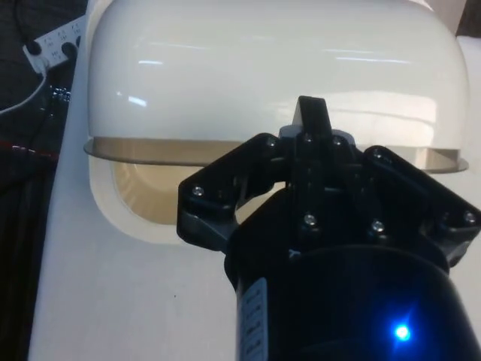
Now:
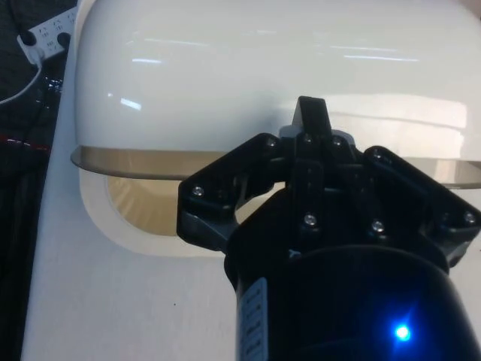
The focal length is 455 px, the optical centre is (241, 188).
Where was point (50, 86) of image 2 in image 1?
[55, 94]
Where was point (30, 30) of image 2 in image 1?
[35, 40]
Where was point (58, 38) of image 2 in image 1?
[63, 48]
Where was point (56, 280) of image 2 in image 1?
[64, 272]
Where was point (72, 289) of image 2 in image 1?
[79, 281]
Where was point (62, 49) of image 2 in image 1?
[66, 58]
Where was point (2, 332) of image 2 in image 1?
[6, 334]
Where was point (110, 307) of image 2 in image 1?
[114, 298]
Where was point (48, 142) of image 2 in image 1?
[52, 148]
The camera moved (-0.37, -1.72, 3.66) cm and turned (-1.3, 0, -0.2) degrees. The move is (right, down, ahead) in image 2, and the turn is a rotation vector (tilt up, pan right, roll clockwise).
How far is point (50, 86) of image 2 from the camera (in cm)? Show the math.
In image 1: (55, 94)
Lens distortion: small
With the camera's turn undone = (55, 94) rotated by (1.3, 0, 0.2) degrees = (54, 83)
Parallax in x = 54 − 50 = 4 px, too small to triangulate
Depth ≈ 129.2 cm
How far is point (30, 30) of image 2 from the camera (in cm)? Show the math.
In image 1: (35, 40)
Lens distortion: small
With the camera's turn undone = (35, 40) rotated by (1.3, 0, 0.2) degrees = (34, 28)
Parallax in x = 34 − 30 = 4 px, too small to triangulate
Depth ≈ 123.3 cm
